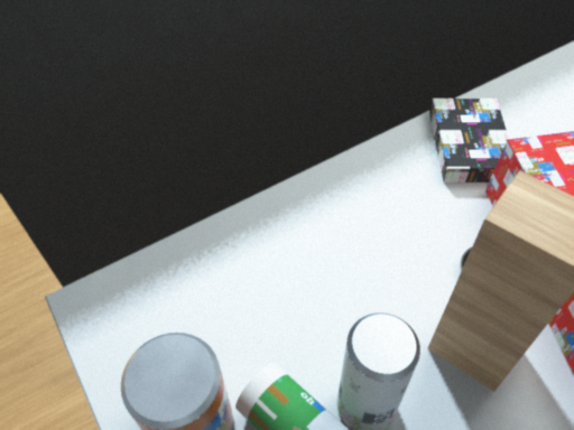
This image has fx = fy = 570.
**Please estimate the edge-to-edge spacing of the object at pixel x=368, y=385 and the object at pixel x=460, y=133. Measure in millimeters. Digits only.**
259

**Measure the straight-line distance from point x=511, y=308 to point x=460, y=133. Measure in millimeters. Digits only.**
313

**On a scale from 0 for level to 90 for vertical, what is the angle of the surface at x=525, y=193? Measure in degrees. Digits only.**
0

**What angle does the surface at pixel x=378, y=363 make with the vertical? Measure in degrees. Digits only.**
90

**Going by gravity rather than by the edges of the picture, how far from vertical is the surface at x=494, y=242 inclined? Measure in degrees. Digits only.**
0

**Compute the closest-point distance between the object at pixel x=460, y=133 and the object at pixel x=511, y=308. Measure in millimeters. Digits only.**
165

